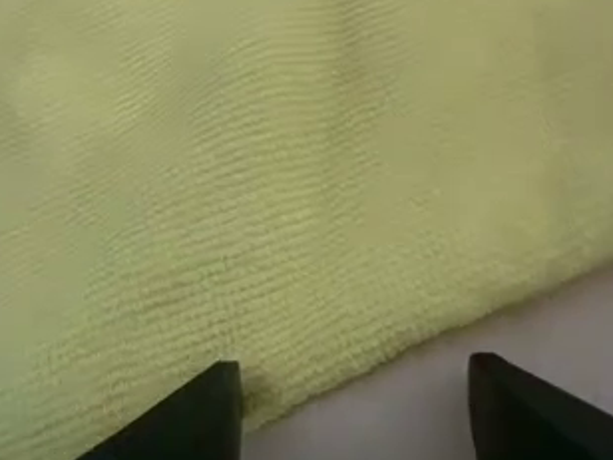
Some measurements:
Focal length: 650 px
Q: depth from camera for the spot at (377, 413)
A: 11 centimetres
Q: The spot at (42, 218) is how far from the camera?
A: 12 centimetres
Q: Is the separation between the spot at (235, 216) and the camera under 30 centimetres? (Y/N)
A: Y
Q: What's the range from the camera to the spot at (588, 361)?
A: 11 centimetres
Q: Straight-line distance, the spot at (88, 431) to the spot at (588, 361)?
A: 8 centimetres
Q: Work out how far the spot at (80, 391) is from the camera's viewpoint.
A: 11 centimetres
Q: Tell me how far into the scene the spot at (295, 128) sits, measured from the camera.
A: 12 centimetres
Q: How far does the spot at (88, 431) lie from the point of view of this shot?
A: 11 centimetres
